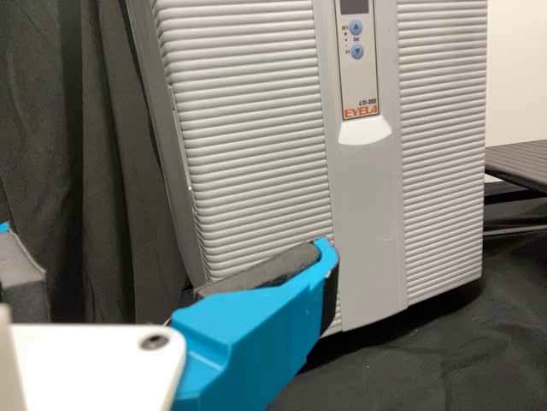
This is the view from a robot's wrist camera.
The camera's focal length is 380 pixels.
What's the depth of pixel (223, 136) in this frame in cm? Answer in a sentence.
It's about 31.1 centimeters away.
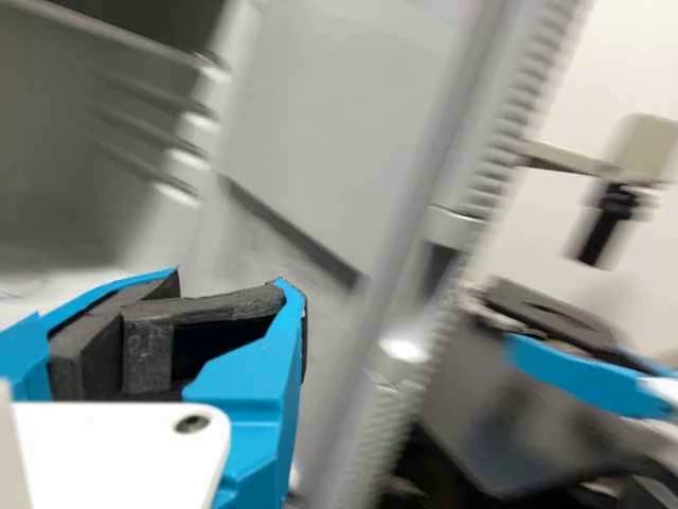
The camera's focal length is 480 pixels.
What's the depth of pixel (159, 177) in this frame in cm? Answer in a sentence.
It's about 40.1 centimeters away.
